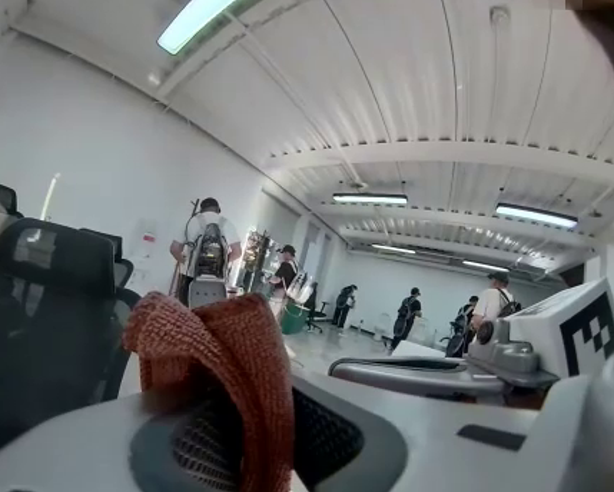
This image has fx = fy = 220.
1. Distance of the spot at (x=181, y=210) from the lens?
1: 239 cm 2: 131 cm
1
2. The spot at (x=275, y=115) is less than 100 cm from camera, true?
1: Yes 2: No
2
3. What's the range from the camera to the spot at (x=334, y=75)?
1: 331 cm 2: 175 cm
2
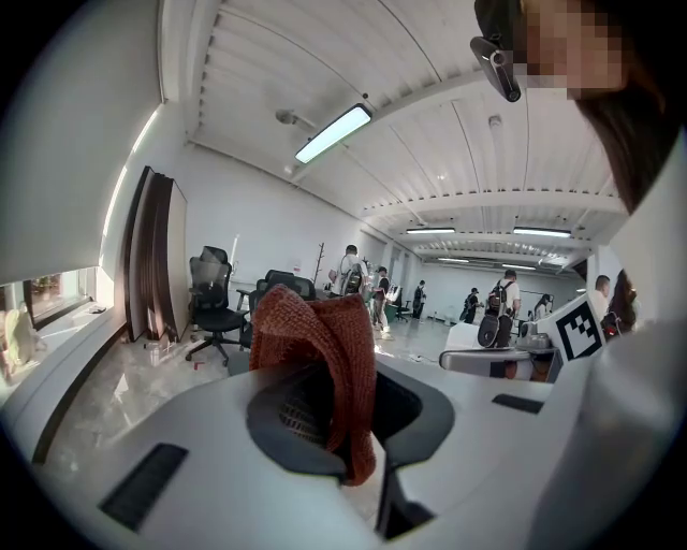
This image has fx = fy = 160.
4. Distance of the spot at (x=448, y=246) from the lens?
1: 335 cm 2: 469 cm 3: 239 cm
2
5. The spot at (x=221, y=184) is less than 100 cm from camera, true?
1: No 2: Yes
1
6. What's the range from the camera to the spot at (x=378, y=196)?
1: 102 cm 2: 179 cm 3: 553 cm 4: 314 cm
4
